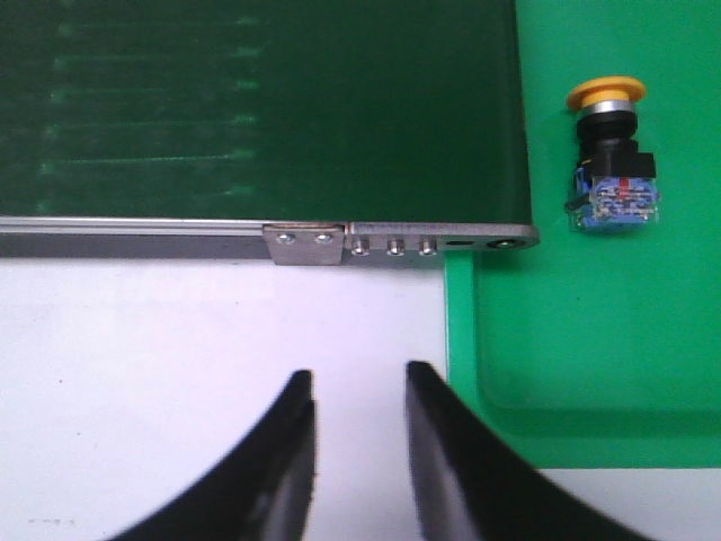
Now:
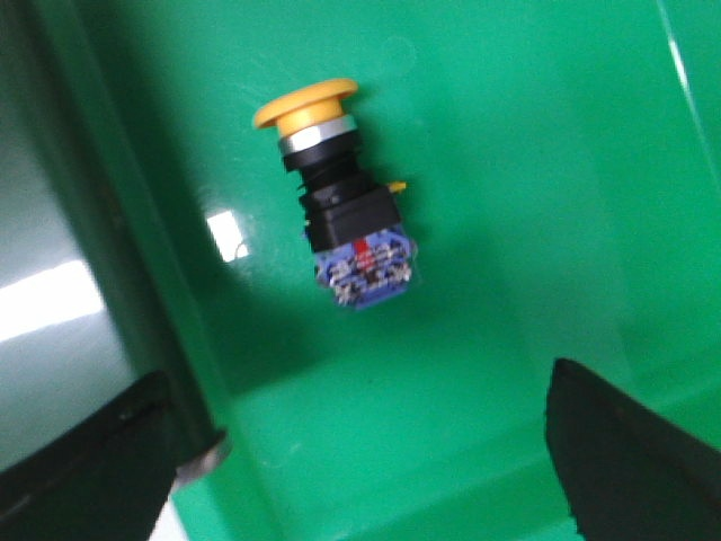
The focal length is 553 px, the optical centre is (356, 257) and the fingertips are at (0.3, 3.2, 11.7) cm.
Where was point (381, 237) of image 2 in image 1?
[639, 182]
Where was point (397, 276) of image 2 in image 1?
[640, 213]
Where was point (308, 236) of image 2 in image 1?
[585, 167]
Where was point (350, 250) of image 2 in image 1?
[618, 182]
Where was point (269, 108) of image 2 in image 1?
[586, 83]
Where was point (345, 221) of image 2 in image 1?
[619, 163]
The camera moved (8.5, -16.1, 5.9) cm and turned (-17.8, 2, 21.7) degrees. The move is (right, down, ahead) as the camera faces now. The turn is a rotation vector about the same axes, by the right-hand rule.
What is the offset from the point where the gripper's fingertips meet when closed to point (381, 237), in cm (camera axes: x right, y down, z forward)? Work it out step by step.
Match in image 1: (639, 182)
Lens distortion: small
Without the rotation = (639, 182) rotated by (17.8, -2, -21.7) degrees = (563, -113)
Parallax in y = -113 − 237 = -350 px
Pixels from centre = -113 − 257 = -370 px
Depth = (focal length × move down − pixels from centre × move ahead) / parallax = (553 × (-16.1) − (-370) × 5.9) / (-350) = (-8903.3 − (-2183)) / (-350) = -6720.3 / (-350) = 19.2 cm
Right of the camera = (x − centre x) × depth / focal length = (381 − 356) × 19.2 / 553 = 0.9 cm
Down from the camera = (y − centre y) × depth / focal length = (237 − 257) × 19.2 / 553 = -0.7 cm
From the fingertips = (right, down, depth) − fingertips = (0.9, -0.7, 19.2) − (0.3, 3.2, 11.7) = (0.6, -3.9, 7.5) cm
Between the fingers? no
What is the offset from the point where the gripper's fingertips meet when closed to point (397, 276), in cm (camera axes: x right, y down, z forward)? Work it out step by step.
Match in image 1: (640, 213)
Lens distortion: small
Without the rotation = (640, 213) rotated by (17.8, -2, -21.7) degrees = (572, -76)
Parallax in y = -76 − 276 = -352 px
Pixels from centre = -76 − 257 = -333 px
Depth = (focal length × move down − pixels from centre × move ahead) / parallax = (553 × (-16.1) − (-333) × 5.9) / (-352) = (-8903.3 − (-1964.7)) / (-352) = -6938.6 / (-352) = 19.7 cm
Right of the camera = (x − centre x) × depth / focal length = (397 − 356) × 19.7 / 553 = 1.5 cm
Down from the camera = (y − centre y) × depth / focal length = (276 − 257) × 19.7 / 553 = 0.7 cm
From the fingertips = (right, down, depth) − fingertips = (1.5, 0.7, 19.7) − (0.3, 3.2, 11.7) = (1.2, -2.5, 8.0) cm
Between the fingers? no
